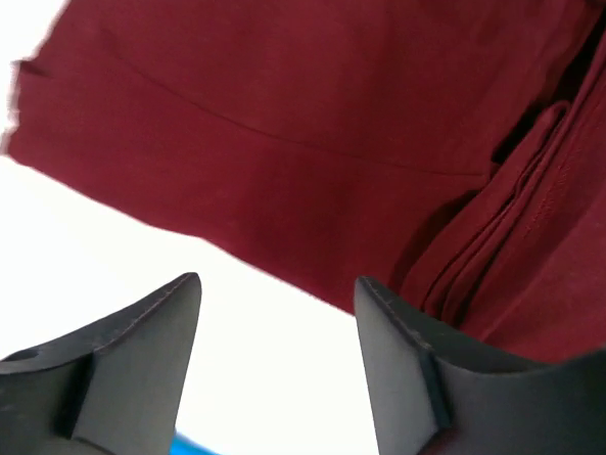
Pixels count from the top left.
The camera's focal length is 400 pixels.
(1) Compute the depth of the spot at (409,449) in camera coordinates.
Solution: 0.083 metres
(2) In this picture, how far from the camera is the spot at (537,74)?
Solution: 0.183 metres
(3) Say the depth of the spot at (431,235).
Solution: 0.208 metres
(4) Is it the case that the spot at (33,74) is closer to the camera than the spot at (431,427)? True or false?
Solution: False
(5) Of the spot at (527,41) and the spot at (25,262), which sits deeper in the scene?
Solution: The spot at (25,262)
